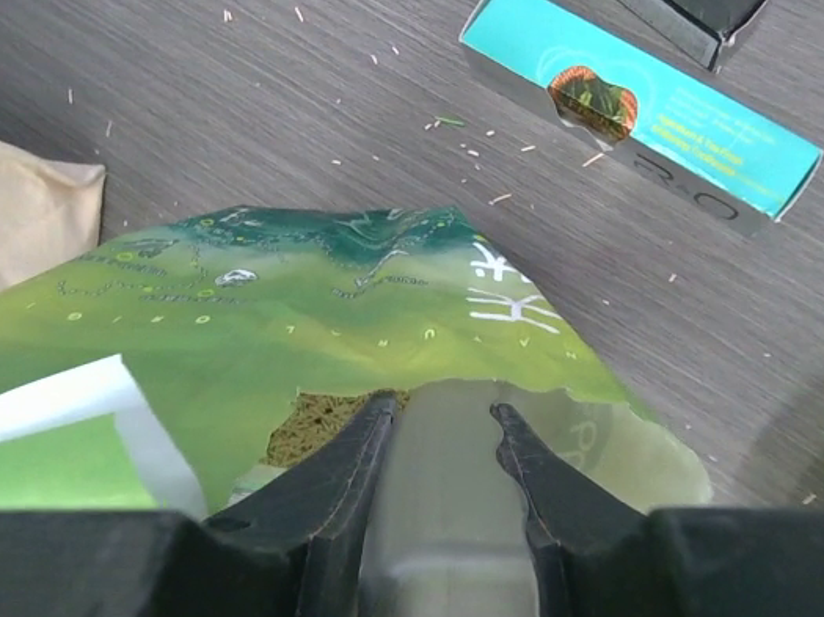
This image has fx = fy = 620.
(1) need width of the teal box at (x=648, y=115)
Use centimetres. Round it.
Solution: approximately 5 centimetres
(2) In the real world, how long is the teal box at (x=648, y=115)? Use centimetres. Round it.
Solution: approximately 19 centimetres
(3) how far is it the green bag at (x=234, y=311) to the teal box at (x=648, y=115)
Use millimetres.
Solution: approximately 226 millimetres
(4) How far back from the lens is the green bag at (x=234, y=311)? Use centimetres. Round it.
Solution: approximately 19 centimetres
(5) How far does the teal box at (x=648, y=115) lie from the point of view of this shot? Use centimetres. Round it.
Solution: approximately 30 centimetres
